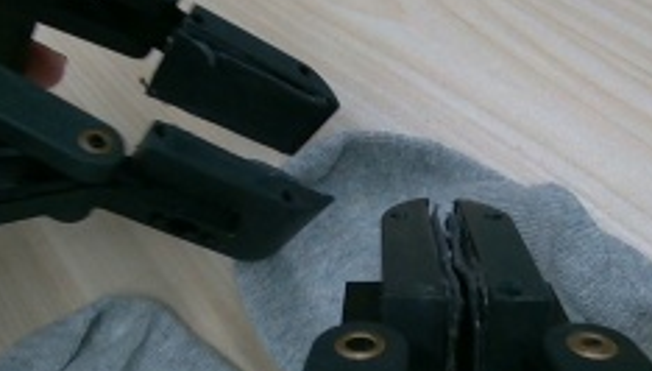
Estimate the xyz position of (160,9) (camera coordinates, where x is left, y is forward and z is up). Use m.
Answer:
(0.036, 0.139, 0.038)

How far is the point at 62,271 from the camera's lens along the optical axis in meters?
0.17

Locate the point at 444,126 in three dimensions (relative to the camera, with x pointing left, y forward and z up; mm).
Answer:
(-36, 178, 17)

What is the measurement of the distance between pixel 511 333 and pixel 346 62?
0.473 ft

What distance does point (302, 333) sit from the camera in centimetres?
14.0

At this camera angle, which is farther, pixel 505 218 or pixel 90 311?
pixel 90 311

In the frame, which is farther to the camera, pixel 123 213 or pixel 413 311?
pixel 123 213

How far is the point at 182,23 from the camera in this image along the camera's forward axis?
0.457 ft

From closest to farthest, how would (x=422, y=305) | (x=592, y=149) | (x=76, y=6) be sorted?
(x=422, y=305)
(x=76, y=6)
(x=592, y=149)

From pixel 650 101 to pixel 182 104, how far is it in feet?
0.43

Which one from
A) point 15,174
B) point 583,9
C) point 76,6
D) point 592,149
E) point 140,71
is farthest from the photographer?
point 140,71

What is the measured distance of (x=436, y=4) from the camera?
21.0 cm

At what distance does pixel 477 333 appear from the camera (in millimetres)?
73

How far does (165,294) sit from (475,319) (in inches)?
4.30

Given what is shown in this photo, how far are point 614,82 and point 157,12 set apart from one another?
129mm

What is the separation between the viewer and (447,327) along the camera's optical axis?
73 mm

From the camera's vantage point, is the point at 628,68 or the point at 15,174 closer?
the point at 15,174

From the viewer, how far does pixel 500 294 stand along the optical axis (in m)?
0.07

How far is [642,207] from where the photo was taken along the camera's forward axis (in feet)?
0.50

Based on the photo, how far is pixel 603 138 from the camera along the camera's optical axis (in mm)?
166

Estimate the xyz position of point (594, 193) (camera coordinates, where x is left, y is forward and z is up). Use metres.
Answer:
(-0.073, 0.156, -0.002)
